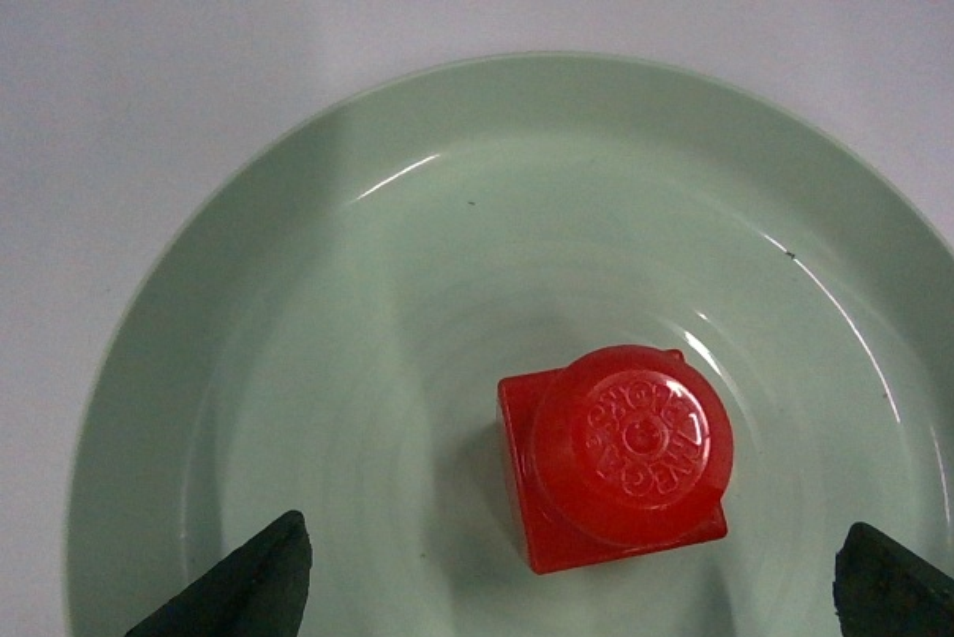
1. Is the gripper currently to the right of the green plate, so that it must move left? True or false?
true
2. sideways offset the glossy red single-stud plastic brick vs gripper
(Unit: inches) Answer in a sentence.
Measured left/right from the fingertips, the glossy red single-stud plastic brick sits 0.2 in to the right.
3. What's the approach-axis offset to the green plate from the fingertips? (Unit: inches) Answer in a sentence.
Moving straight along its axis, the tool tip reaches the level of the green plate after 2.8 in.
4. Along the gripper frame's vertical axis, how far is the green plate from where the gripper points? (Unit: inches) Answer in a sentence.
Looking through the wrist camera, the vertical separation between the gripper's forward line and the green plate is 1.2 in up.
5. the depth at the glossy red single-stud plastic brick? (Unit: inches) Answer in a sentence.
Measured from the camera, the glossy red single-stud plastic brick is 3.3 in away.
